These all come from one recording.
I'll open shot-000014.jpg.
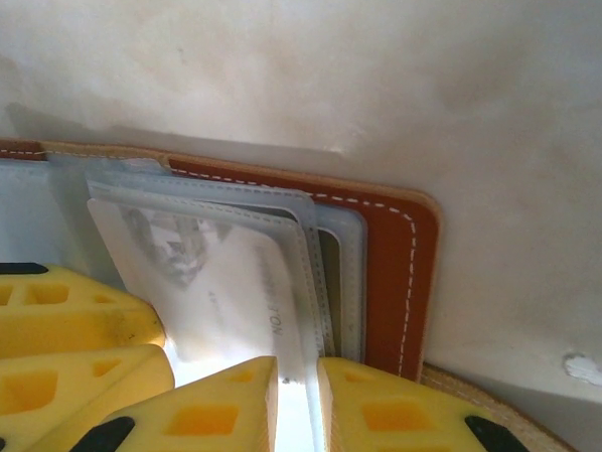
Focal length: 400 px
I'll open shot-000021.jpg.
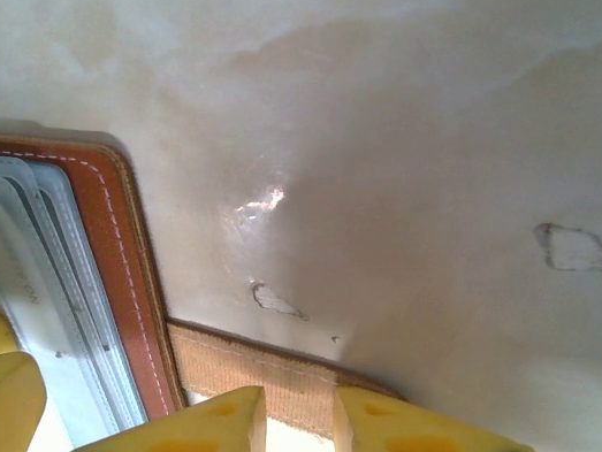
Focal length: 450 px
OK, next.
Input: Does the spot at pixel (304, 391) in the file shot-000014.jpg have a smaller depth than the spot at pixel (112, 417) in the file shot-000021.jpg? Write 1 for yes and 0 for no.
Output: 1
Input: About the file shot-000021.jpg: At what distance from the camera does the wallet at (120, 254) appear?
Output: ~0.090 metres
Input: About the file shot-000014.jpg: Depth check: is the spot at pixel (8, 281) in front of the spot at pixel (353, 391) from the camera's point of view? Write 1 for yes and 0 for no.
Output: 0
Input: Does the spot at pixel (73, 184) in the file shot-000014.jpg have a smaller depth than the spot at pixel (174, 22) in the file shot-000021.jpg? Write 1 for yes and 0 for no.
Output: 0
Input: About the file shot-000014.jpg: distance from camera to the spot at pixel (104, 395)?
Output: ~0.079 metres
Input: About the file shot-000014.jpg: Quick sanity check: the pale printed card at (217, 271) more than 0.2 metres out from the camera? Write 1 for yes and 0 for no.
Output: 0
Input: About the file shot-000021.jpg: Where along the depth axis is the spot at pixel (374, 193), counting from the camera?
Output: ~0.070 metres
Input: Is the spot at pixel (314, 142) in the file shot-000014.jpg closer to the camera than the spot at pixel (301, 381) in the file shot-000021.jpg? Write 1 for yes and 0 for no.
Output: 1
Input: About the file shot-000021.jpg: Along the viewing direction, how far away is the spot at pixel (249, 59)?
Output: ~0.066 metres
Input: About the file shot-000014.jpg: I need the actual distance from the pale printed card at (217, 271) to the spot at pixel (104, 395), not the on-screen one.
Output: ~0.033 metres
